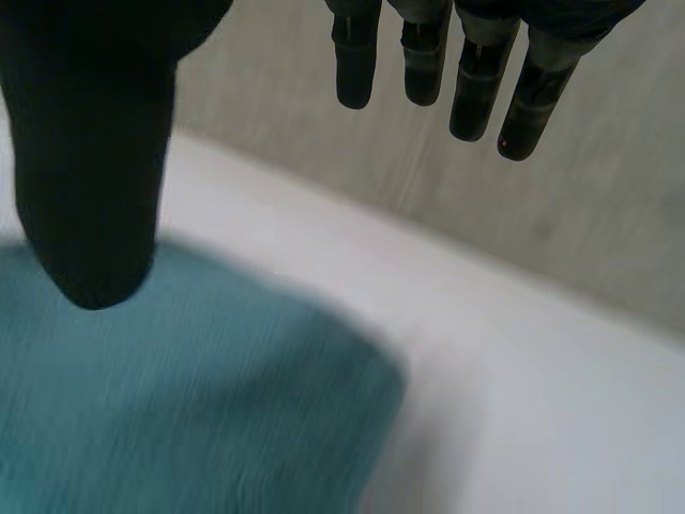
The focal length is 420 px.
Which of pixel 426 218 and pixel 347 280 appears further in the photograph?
pixel 426 218

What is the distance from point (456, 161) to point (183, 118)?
572 mm

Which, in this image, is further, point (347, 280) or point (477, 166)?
point (477, 166)

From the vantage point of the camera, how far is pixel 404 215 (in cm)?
66.9

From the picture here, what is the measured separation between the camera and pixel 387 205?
0.679 meters

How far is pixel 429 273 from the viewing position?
0.522 m

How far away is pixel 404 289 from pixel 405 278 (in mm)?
25

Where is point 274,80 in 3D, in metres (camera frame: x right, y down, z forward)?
(-0.112, -0.302, 0.735)

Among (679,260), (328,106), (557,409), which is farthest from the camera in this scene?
(328,106)

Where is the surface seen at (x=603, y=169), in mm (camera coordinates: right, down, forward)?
(330, -105, 522)

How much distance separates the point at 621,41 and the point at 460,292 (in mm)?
347

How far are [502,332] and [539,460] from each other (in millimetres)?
136

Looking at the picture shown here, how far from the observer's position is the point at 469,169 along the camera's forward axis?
0.604m

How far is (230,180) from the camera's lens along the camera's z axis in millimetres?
647

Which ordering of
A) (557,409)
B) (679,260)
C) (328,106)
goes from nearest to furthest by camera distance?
(557,409) → (679,260) → (328,106)

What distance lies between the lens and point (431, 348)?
0.400 metres

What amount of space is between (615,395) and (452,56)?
0.459 metres

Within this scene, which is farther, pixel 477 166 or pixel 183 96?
pixel 183 96

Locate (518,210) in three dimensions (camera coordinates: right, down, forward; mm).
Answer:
(249, -60, 582)

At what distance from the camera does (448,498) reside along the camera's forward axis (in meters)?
0.294

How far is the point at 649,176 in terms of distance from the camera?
50.0cm

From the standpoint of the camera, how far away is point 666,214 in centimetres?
50.0

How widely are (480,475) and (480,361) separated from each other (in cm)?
11.1
